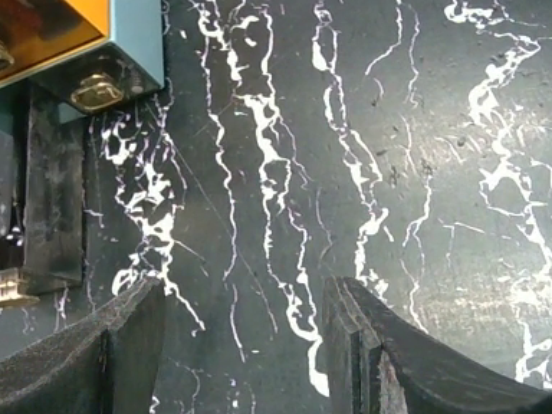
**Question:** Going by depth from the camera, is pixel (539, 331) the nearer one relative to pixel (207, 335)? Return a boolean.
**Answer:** True

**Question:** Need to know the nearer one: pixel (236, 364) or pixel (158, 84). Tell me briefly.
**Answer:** It's pixel (236, 364).

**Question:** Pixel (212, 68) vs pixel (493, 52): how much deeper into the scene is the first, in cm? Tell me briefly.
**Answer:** 9.2 cm.

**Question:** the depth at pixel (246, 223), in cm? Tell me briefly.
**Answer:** It's 40.5 cm away.

